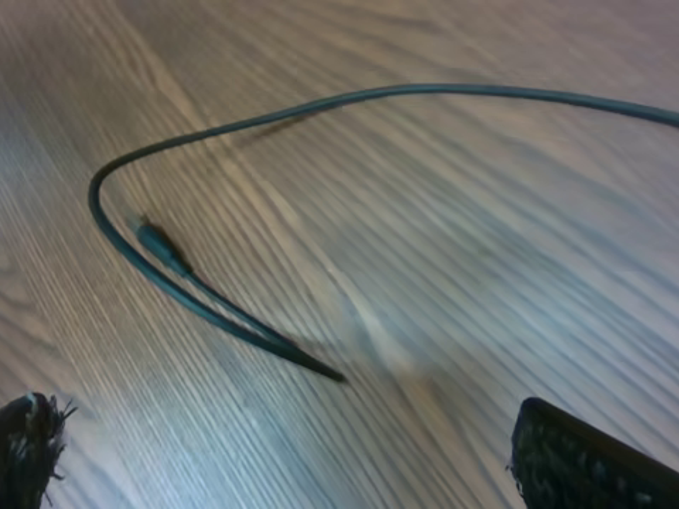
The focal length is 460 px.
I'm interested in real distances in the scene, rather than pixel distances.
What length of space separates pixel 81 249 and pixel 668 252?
30.5cm

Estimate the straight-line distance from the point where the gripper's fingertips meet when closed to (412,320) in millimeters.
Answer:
138

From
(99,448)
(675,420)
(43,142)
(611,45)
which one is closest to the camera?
(675,420)

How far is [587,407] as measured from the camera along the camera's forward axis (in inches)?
8.12

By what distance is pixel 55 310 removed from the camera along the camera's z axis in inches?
10.50

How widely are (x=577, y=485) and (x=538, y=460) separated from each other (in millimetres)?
11

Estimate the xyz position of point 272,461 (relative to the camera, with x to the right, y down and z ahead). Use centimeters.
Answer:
(-3.4, 10.5, 22.9)

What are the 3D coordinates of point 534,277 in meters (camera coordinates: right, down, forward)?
(0.087, 0.011, 0.218)

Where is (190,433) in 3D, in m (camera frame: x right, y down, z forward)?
(-0.080, 0.096, 0.239)

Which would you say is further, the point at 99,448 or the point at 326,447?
the point at 99,448

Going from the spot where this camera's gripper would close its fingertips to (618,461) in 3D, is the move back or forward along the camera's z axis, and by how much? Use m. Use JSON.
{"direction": "back", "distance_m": 0.023}

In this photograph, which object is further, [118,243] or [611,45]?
[118,243]

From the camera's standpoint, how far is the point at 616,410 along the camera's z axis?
0.671 feet

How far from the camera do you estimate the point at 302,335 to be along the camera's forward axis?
9.23 inches

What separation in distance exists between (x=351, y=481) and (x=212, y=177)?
17.5 centimetres

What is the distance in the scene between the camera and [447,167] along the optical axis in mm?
232

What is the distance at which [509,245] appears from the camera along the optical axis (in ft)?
0.73

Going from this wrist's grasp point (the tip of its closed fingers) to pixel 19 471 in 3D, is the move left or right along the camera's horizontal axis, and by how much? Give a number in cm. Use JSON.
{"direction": "left", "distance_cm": 4.4}

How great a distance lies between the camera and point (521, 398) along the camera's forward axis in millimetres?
211

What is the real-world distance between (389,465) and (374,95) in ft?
0.60

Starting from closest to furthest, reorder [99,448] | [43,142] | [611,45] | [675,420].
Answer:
[675,420]
[611,45]
[99,448]
[43,142]

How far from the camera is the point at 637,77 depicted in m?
0.22

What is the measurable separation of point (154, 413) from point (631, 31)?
11.98 inches

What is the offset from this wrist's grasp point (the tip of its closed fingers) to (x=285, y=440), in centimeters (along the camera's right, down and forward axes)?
(-1.8, 5.9, 13.5)

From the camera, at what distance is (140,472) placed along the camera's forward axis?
0.24 metres

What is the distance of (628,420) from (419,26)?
20.9 centimetres

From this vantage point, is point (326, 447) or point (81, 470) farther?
point (81, 470)
